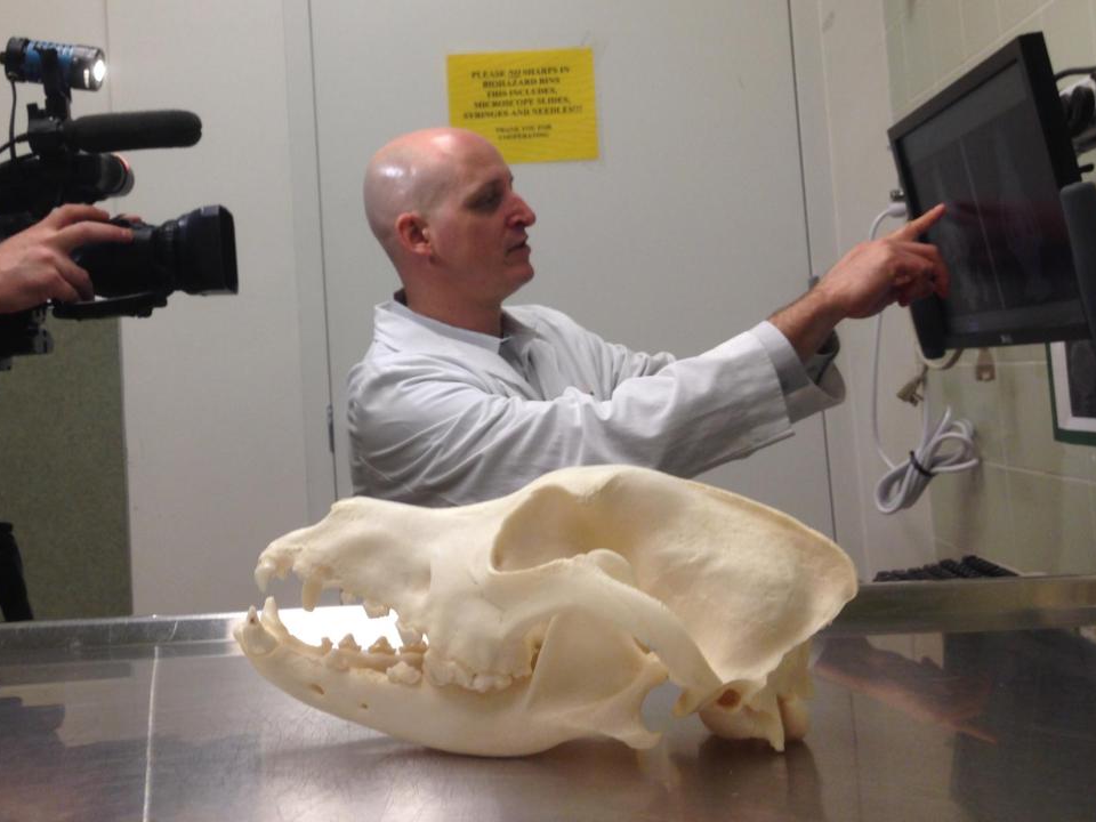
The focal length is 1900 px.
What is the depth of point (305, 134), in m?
3.224
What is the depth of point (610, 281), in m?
3.242
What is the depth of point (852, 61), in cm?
314.0
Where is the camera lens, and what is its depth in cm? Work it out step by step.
Pixel: (168, 258)
Endpoints: (86, 270), (235, 244)
Apparent size = sqrt((235 - 86)^2 + (270 - 244)^2) = 151 px
Actual size: about 16.7 cm
Distance = focal length * actual size / apparent size = 1900 * 16.7 / 151 = 210.1 cm
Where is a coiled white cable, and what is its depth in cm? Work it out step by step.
Pixel: (932, 437)
Endpoints: (883, 212), (920, 496)
Apparent size = sqrt((920 - 883)^2 + (496 - 212)^2) = 286 px
Actual size: about 40.9 cm
Distance = focal length * actual size / apparent size = 1900 * 40.9 / 286 = 271.7 cm
